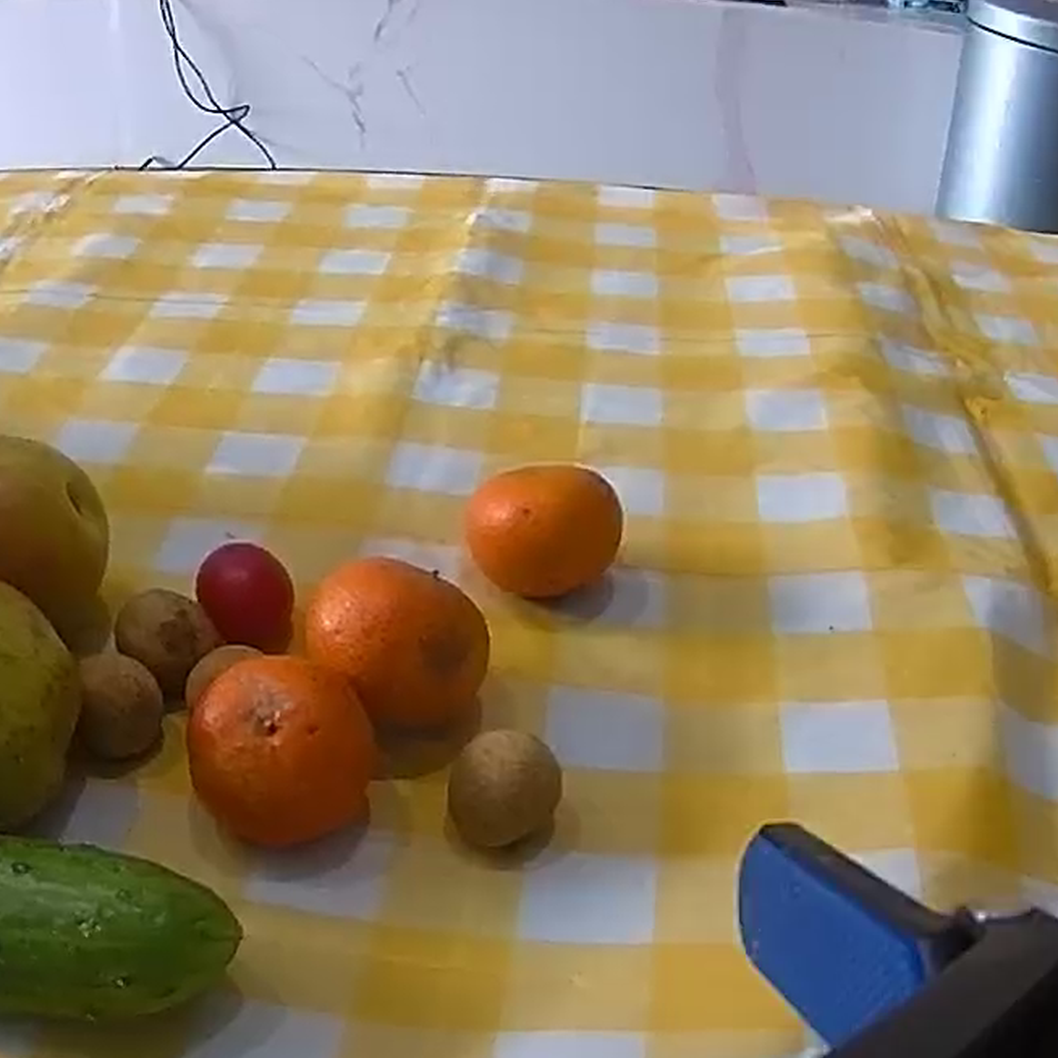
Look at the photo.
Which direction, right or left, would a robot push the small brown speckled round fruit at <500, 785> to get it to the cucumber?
left
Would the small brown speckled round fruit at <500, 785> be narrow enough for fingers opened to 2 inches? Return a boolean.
true
